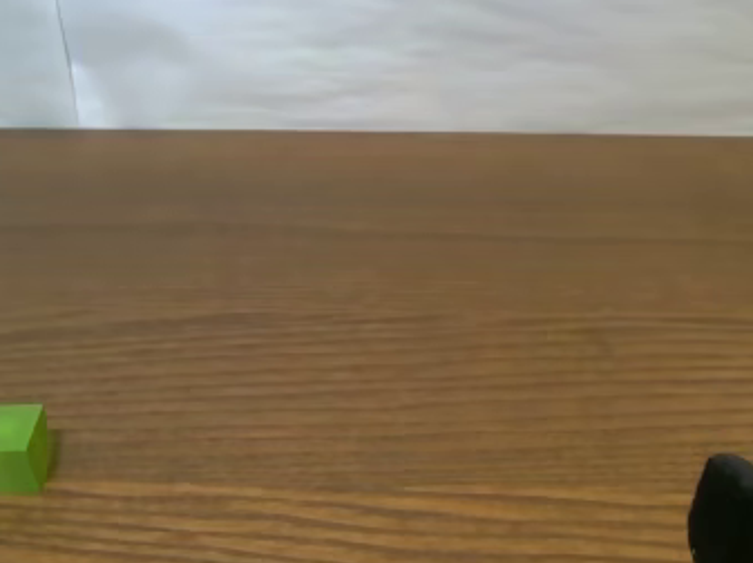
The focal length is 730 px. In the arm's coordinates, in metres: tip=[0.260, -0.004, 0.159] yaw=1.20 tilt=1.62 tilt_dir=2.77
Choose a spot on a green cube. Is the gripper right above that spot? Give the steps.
Green cube: at (12, 450)
Spot straight below the gripper: below the image
Gap right in the image: about -0.138 m
Gap up in the image: about 0.132 m
Image right, in the arm's axes = (cos(yaw), sin(yaw)) = (cos(1.20), sin(1.20)) = (0.362, 0.932)
Image up, in the arm's axes = (-sin(yaw), cos(yaw)) = (-0.932, 0.362)
Move = gap right * image right + gap up * image up = -0.138 * (0.362, 0.932) + 0.132 * (-0.932, 0.362) = (-0.173, -0.081) m
Target = tip + move = (0.260, -0.004) + (-0.173, -0.081) = (0.087, -0.085) m
Length of the move = sqrt((-0.173)^2 + (-0.081)^2) = 0.191 m
Lined up (within 0.02 m)? 0.191 >= 0.02, so no
